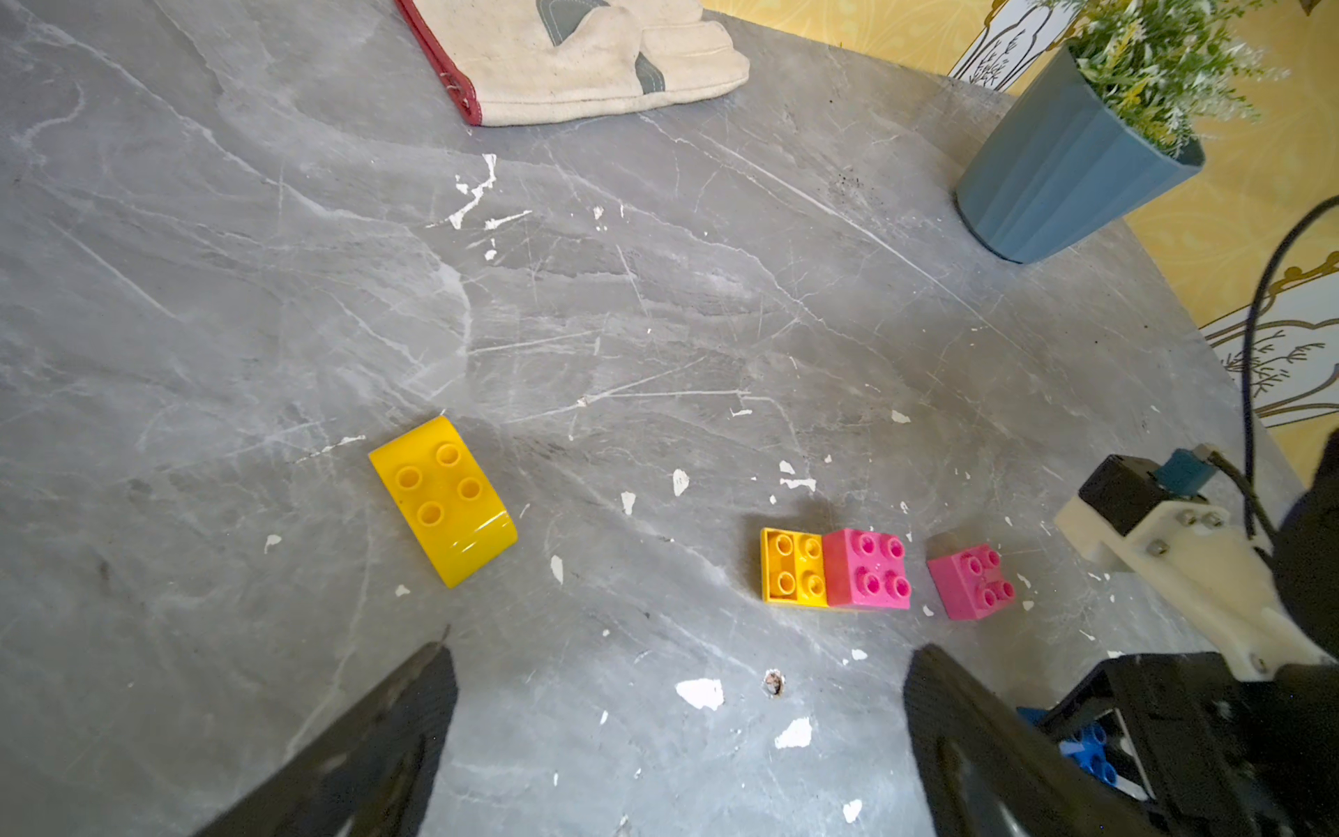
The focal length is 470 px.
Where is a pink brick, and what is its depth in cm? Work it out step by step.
Location: (862, 556)
Edge pixels: (824, 567), (903, 570)
Span in pixels = √((903 - 824)² + (570 - 567)²) = 79 px
True span ≈ 3.6 cm
Distance = focal length · true span / span in pixels = 470 · 3.6 / 79 = 21.4 cm
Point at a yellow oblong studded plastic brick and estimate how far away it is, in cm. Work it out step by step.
Location: (453, 510)
Edge pixels: (406, 433), (485, 563)
Span in pixels = √((485 - 406)² + (563 - 433)²) = 152 px
True span ≈ 6.0 cm
Distance = focal length · true span / span in pixels = 470 · 6.0 / 152 = 18.6 cm
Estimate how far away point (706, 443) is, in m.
0.257
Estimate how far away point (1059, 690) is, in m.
0.271
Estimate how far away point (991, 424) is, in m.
0.343
